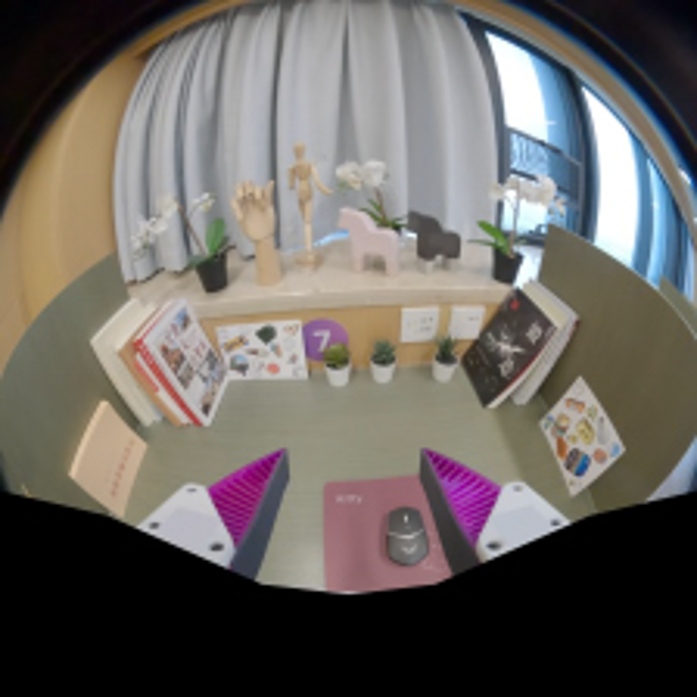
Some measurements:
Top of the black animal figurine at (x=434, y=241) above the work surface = 35.1 cm
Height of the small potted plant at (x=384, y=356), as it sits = 9.2 cm
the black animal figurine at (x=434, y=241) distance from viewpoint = 58.0 cm
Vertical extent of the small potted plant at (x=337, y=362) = 9.2 cm
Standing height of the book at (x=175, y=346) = 23.3 cm
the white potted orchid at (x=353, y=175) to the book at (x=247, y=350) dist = 49.1 cm
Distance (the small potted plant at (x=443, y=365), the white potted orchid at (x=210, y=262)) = 59.3 cm
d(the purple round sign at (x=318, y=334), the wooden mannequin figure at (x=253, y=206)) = 32.7 cm
